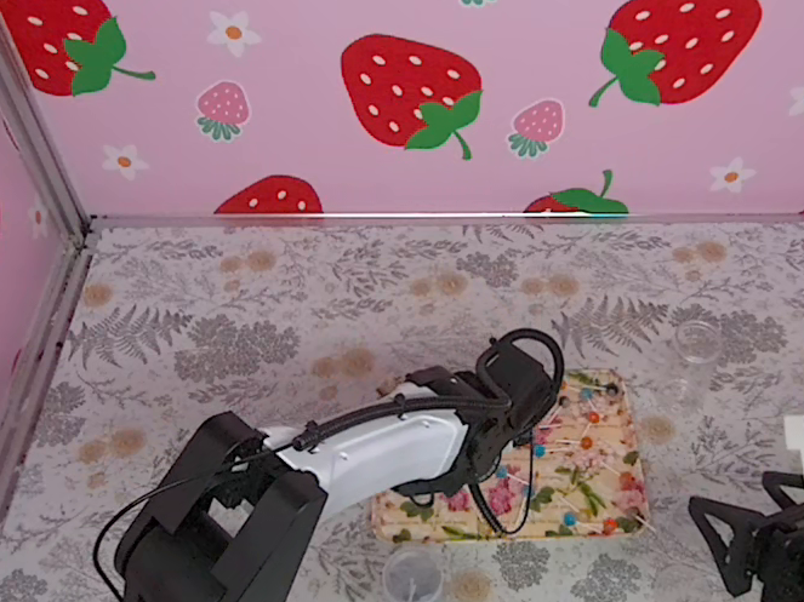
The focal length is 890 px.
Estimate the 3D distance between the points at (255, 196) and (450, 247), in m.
0.291
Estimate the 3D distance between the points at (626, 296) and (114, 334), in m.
0.657
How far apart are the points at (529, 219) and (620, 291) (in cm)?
18.0
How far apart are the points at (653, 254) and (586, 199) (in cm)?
12.8
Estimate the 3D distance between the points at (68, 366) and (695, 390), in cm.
76.2
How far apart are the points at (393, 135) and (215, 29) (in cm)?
25.8
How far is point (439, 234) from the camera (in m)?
1.227
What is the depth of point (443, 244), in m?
1.214
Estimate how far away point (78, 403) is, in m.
1.054
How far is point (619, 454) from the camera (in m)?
1.002
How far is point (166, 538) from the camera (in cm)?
53.5
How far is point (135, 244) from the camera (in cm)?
121.5
